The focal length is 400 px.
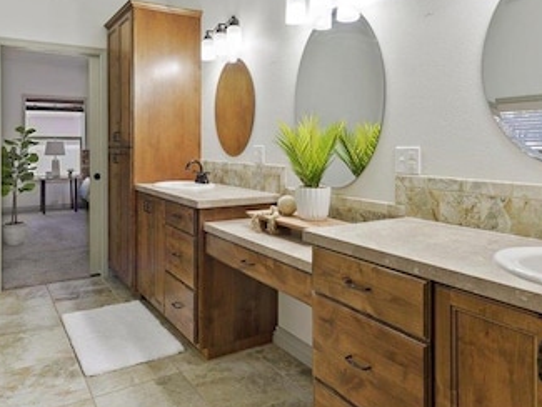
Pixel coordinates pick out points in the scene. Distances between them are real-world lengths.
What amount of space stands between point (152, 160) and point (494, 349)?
257 centimetres

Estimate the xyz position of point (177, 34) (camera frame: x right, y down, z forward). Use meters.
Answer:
(-0.77, -1.38, 3.03)

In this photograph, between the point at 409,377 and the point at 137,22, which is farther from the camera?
the point at 137,22

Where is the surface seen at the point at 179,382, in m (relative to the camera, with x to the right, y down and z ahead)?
(-0.50, 0.90, 2.18)

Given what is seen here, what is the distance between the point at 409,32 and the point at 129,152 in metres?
2.19

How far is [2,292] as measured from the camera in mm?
3185

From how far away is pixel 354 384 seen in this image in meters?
1.43

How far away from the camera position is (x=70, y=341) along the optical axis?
251cm

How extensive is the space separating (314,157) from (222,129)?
1214 millimetres

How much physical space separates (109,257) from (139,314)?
993mm

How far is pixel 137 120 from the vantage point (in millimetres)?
2954

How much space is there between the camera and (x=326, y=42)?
2133 millimetres

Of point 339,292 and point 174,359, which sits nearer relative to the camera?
point 339,292

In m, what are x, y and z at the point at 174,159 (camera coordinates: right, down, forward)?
(-0.81, -0.38, 3.20)

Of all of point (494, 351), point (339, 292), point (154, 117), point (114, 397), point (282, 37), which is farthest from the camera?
point (154, 117)

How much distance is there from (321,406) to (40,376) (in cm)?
152

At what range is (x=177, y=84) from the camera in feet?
10.2

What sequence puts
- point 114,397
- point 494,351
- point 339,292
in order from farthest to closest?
1. point 114,397
2. point 339,292
3. point 494,351

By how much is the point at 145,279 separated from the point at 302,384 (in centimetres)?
133

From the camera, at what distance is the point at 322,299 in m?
1.50

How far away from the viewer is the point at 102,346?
96.7 inches

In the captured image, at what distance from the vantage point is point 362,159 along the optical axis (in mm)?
2005
